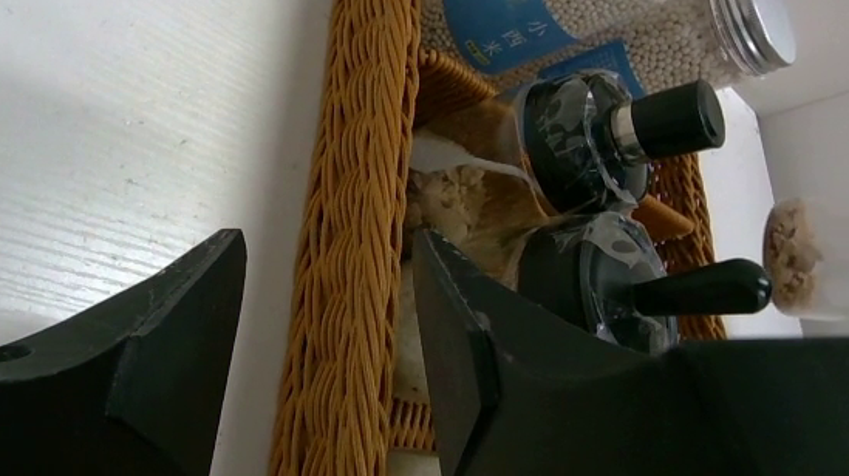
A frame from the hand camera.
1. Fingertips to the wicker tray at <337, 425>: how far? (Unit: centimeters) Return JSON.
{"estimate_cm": 8.4}
